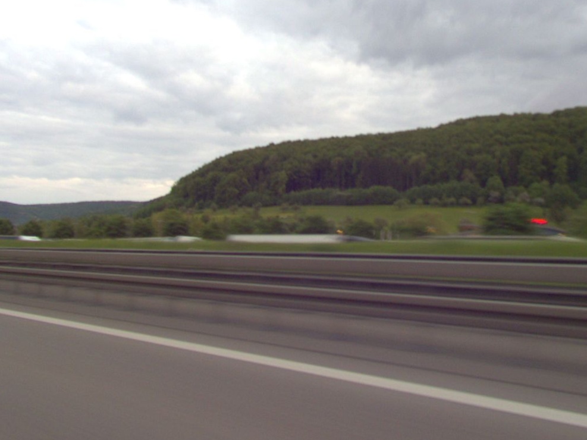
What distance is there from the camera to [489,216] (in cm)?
7593

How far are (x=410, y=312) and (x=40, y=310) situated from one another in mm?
7851

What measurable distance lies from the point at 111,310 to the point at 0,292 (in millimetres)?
5634

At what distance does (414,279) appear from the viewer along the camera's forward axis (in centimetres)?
996

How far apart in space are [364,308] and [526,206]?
7339cm

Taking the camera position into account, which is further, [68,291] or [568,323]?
[68,291]

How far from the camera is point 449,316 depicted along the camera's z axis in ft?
22.2

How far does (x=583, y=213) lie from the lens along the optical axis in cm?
7555

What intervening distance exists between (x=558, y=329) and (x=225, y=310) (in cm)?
665

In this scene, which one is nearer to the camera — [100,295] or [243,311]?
[243,311]

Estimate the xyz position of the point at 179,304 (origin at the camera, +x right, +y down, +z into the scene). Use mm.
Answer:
(-2335, 1704, 12242)

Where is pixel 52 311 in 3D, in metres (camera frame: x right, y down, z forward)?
(-4.68, 1.73, 11.59)

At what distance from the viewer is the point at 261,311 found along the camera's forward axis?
1110cm

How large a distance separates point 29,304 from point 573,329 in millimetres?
10995

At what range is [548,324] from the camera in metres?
6.00

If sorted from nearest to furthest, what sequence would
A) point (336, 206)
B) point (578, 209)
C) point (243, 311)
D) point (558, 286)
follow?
point (558, 286) → point (243, 311) → point (336, 206) → point (578, 209)

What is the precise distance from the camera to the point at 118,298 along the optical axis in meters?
12.6

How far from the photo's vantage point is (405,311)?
7.11 m

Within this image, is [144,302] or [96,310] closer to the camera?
[96,310]

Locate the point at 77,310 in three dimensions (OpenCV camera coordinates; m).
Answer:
(-4.20, 1.72, 11.60)

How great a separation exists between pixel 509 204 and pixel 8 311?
239 feet

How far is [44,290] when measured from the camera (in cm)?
1603

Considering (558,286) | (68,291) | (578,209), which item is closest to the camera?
(558,286)
